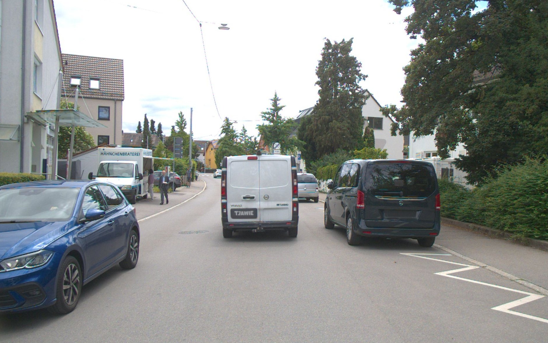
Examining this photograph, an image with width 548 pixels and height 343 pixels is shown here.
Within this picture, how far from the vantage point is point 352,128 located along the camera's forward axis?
45250 millimetres

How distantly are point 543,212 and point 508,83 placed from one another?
4.34 m

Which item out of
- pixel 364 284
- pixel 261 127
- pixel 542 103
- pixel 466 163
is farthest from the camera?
pixel 261 127

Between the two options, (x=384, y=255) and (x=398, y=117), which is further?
(x=398, y=117)

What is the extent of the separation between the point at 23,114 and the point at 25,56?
7.07 ft

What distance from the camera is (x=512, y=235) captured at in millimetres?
10961

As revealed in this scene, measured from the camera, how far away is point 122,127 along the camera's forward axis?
47983 millimetres

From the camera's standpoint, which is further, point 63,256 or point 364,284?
point 364,284

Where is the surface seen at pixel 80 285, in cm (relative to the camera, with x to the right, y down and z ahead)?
(-227, 128, 560)

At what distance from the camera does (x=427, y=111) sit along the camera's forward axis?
53.4ft

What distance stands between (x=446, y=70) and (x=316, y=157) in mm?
32606

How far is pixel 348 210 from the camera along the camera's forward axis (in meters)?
10.6

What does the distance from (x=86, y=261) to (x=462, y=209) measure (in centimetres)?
1118

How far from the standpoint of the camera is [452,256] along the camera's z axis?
9.10 meters

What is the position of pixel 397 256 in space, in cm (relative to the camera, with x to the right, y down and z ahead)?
(234, 153, 891)

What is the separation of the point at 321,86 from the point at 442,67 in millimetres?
31770

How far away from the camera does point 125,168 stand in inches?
981

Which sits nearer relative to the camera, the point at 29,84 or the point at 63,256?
the point at 63,256

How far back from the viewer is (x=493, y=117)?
13.2 metres

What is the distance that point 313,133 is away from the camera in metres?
46.8

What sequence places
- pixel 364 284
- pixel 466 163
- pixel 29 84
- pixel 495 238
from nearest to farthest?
pixel 364 284, pixel 495 238, pixel 466 163, pixel 29 84

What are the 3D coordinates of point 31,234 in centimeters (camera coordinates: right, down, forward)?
(-267, 66, 525)

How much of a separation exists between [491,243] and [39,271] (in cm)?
916
